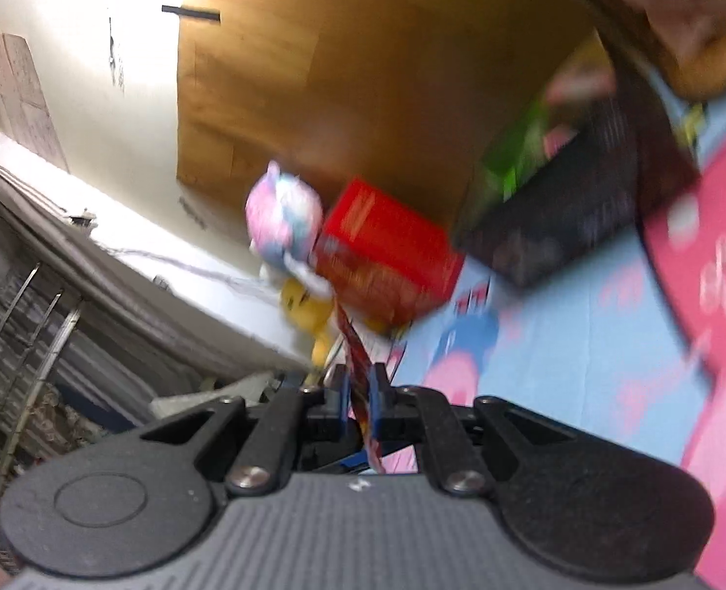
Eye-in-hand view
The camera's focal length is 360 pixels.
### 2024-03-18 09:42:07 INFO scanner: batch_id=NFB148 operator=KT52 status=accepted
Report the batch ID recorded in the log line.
The batch ID is NFB148.

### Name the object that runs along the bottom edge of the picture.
It is a black and grey gripper.

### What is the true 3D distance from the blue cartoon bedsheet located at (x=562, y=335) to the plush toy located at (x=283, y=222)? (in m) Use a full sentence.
The estimated distance from the plush toy located at (x=283, y=222) to the blue cartoon bedsheet located at (x=562, y=335) is 0.416 metres.

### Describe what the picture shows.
A tilted, slightly blurred view past a gripper shows several objects on a colourful patterned sheet, with a wooden panel and a pale wall behind them.

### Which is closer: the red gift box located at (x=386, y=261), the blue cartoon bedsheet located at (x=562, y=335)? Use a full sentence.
Of the blue cartoon bedsheet located at (x=562, y=335) and the red gift box located at (x=386, y=261), the one nearer the lens is the blue cartoon bedsheet.

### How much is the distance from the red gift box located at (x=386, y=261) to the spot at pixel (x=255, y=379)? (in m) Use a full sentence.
The distance from the red gift box located at (x=386, y=261) to the spot at pixel (x=255, y=379) is 0.668 metres.

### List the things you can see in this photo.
A red box, a dark box, a pastel fluffy object, something yellow, a blue and pink patterned sheet, a brown wooden panel, grey fabric and a black and grey gripper are in view.

